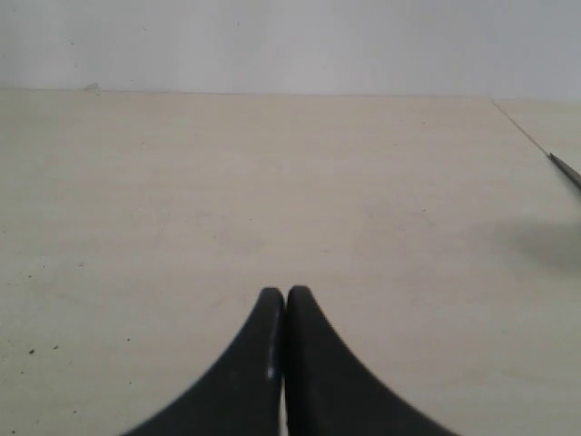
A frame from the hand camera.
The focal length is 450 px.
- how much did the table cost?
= i can't tell what the table cost from a photo.
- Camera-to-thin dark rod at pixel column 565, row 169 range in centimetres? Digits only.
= 51.2
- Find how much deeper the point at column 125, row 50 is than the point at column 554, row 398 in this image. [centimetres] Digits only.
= 33.5
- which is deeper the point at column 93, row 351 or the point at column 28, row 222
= point at column 28, row 222
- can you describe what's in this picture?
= a mostly bare, pale tabletop with a few dark specks, a pale wall behind it, two dark pointed gripper fingers at the bottom, and part of a thin dark object at the right edge.
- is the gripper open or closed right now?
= it looks closed
